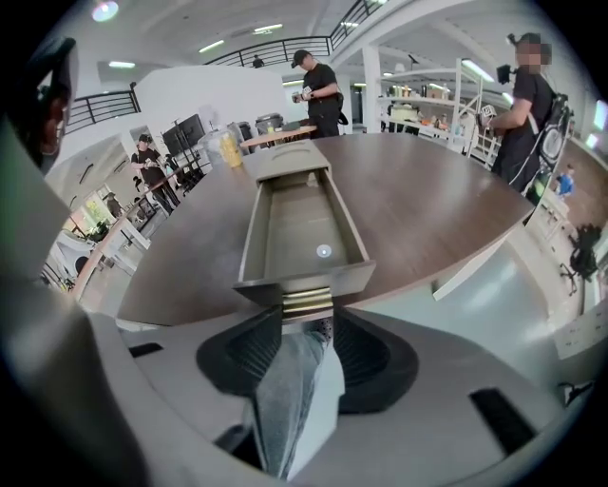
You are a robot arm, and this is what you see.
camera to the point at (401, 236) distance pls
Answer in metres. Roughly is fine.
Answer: 0.18 m
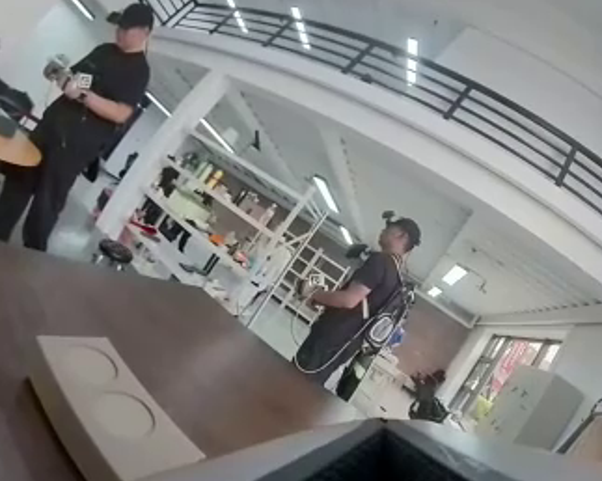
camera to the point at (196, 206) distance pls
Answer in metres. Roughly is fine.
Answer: 2.98 m
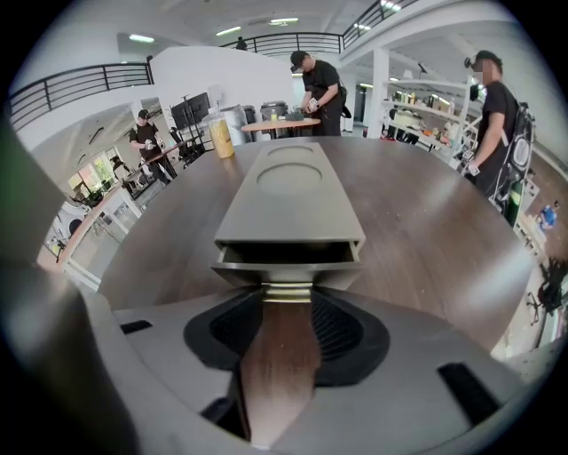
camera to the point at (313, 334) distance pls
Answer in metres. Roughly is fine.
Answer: 0.10 m
